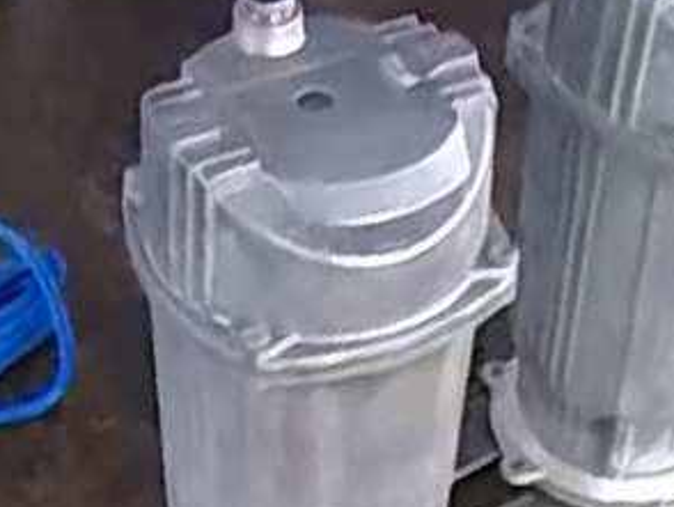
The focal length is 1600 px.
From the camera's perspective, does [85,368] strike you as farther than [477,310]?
Yes

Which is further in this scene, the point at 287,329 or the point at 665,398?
the point at 665,398

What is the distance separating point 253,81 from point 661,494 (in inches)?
14.05

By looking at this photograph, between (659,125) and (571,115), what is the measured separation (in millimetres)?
45

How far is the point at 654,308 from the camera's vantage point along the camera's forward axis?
2.361 feet

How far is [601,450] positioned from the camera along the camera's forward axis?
0.798 meters

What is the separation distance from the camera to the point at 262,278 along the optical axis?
54.6cm

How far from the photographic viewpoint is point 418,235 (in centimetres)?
54.6

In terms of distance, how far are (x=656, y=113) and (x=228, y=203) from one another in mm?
210

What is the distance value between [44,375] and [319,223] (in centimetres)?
34.7

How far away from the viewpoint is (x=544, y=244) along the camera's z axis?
743 mm

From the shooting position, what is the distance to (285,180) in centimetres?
53.7

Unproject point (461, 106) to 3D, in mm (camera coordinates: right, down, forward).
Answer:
(43, -51, 562)

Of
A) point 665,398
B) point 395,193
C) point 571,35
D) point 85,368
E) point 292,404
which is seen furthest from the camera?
point 85,368

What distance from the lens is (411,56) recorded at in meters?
0.580

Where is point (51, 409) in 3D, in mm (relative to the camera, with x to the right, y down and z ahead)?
(-148, 81, 825)

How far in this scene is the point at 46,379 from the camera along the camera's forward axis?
0.833 metres

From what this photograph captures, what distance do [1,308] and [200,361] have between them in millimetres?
287

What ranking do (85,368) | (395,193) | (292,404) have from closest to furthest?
(395,193) → (292,404) → (85,368)

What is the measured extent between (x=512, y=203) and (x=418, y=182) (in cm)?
22.1

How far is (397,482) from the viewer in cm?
62.6

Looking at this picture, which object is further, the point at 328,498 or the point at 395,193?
the point at 328,498

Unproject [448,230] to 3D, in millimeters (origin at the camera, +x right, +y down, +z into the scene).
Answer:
(38, -8, 551)
